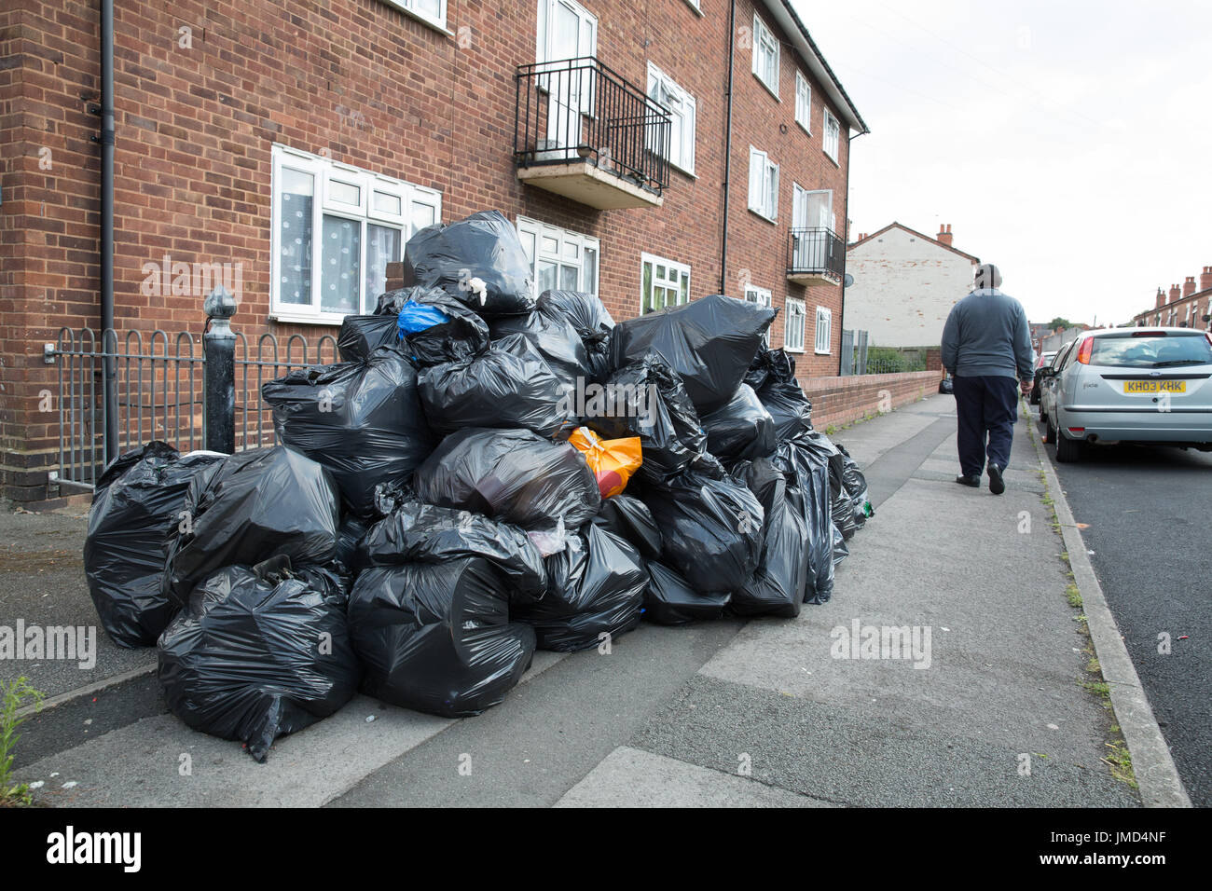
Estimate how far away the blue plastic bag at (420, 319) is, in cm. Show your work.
Edge pixels: (398, 335), (449, 316)
Physical size ~ 23.4 cm
Size in the image = sqrt((449 - 398)**2 + (335 - 316)**2) = 54 px
Focal length ~ 810 px
Distance = focal length * physical size / size in the image = 810 * 23.4 / 54 = 351.0 cm
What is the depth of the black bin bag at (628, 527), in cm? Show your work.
Edge pixels: (602, 502), (661, 544)
Physical size ~ 32.7 cm
Size in the image = sqrt((661 - 602)**2 + (544 - 502)**2) = 72 px
Distance = focal length * physical size / size in the image = 810 * 32.7 / 72 = 367.9 cm
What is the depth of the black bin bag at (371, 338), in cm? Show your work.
Edge pixels: (337, 339), (399, 339)
Physical size ~ 29.0 cm
Size in the image = 399 - 337 = 62 px
Distance = focal length * physical size / size in the image = 810 * 29.0 / 62 = 378.9 cm
